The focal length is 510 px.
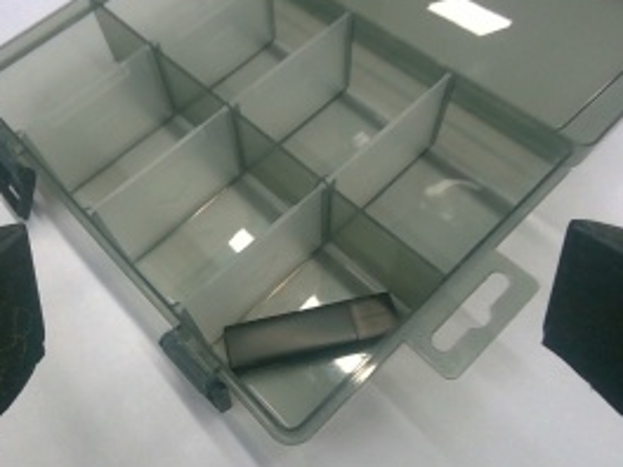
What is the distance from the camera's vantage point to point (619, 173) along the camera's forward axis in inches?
8.56

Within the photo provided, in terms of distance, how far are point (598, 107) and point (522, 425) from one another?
14.1 centimetres

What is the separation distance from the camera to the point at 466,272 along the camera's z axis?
155 mm

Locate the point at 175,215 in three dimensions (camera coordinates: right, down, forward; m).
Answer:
(-0.055, -0.007, 0.201)

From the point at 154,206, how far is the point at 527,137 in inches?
5.26

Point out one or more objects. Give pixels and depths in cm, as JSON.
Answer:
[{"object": "small shiny metal stick", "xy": [312, 326], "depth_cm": 17.8}]

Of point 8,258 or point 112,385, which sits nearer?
point 8,258

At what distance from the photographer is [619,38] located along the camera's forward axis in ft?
0.81

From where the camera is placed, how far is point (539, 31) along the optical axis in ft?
0.82

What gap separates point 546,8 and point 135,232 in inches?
8.57

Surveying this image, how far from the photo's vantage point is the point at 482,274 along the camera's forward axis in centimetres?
15.8

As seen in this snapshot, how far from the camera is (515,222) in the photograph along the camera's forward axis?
6.57 inches

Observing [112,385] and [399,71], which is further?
[399,71]

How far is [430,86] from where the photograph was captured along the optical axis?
0.20 m

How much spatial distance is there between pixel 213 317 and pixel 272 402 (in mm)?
36

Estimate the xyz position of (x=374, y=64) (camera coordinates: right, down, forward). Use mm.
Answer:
(26, -71, 224)

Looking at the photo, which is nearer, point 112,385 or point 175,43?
point 112,385

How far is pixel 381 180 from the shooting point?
0.20 metres
